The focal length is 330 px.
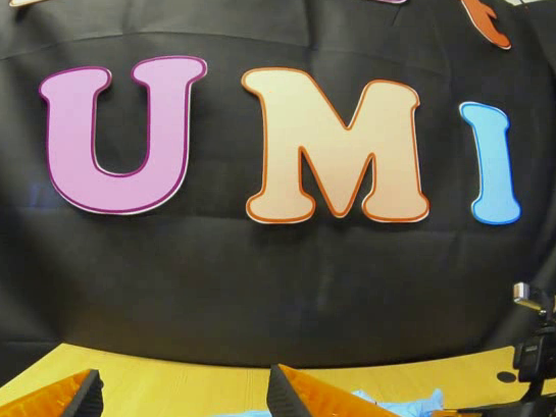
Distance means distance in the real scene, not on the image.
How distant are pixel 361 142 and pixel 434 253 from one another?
261mm

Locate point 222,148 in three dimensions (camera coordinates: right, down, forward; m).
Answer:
(-0.085, -0.111, 0.512)

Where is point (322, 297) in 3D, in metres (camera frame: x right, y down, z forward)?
(0.083, 0.168, 0.539)

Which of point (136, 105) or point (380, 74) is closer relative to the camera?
point (136, 105)

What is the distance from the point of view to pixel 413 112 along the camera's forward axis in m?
0.564

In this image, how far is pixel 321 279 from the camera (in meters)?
0.537

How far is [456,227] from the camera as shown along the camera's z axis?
565 millimetres

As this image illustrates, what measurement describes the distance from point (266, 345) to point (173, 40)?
0.657m

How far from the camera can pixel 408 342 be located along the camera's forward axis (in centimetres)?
56.6

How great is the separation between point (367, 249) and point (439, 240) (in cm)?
15.4

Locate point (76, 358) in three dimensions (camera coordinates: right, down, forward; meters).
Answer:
(-0.358, 0.318, 0.457)

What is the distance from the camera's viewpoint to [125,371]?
45.5cm

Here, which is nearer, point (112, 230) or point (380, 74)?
point (112, 230)

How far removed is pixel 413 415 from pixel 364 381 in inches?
5.58

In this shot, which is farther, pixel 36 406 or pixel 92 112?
pixel 92 112

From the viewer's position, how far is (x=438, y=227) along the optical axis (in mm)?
560

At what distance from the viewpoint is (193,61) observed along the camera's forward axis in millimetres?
492

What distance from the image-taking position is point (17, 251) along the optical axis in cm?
45.9

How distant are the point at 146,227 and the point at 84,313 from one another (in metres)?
0.231

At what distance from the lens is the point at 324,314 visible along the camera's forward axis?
543mm

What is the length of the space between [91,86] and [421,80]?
63.6 cm
